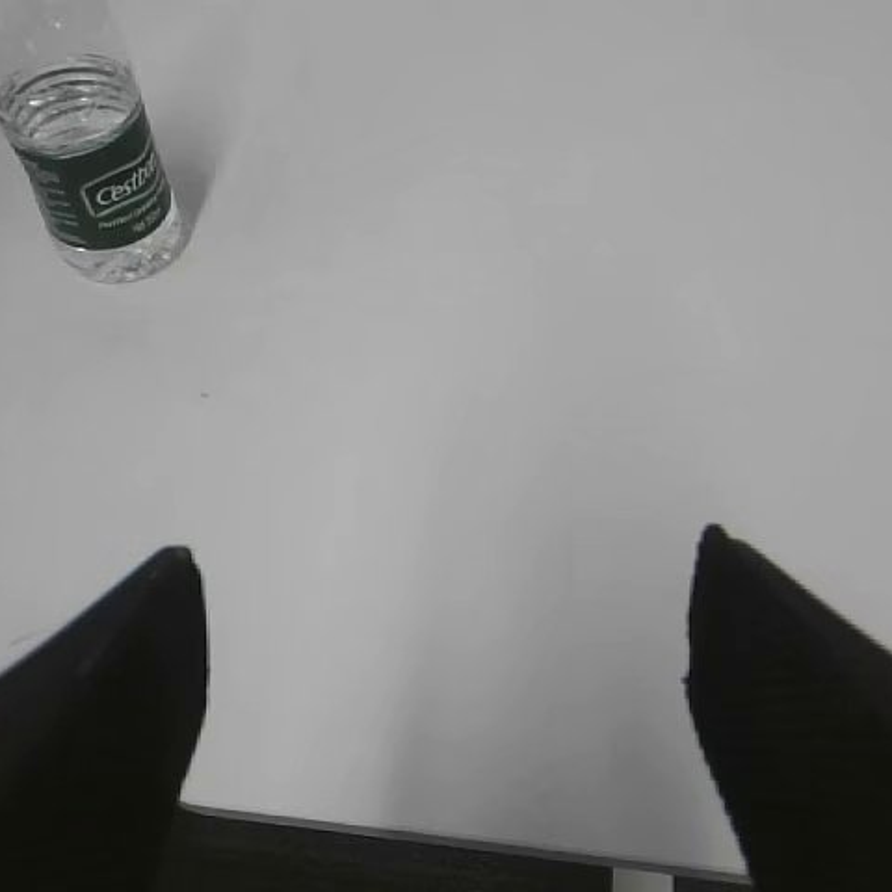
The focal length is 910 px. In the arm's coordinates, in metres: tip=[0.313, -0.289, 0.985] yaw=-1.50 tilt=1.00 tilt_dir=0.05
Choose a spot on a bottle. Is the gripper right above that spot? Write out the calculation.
Bottle: pixel (82, 158)
Spot straight below the gripper: (425, 841)
Offset right in the picture ≈ -0.137 m
Offset up in the picture ≈ 0.242 m
Picture right, in the arm's axes = (cos(yaw), sin(yaw)) = (cos(-1.50), sin(-1.50)) = (0.071, -0.997)
Picture up, in the arm's axes = (-sin(yaw), cos(yaw)) = (0.997, 0.071)
Move = offset right × picture right + offset up × picture up = -0.137 × (0.071, -0.997) + 0.242 × (0.997, 0.071) = (0.232, 0.154) m
Target = tip + move = (0.313, -0.289) + (0.232, 0.154) = (0.545, -0.135) m
Length of the move = √(0.232² + 0.154²) = 0.278 m
Lined up (within 0.02 m)? 0.278 ≥ 0.02, so no
